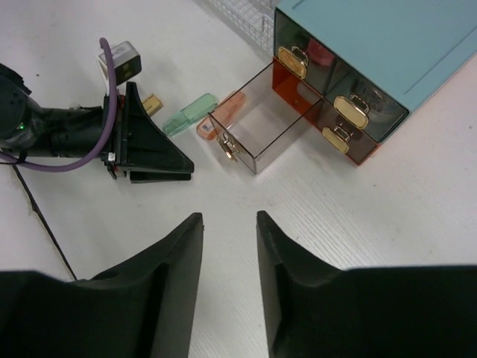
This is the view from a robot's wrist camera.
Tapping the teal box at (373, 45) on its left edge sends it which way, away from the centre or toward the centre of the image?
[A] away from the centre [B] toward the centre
[A]
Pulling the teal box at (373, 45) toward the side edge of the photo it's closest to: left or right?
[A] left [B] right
[B]
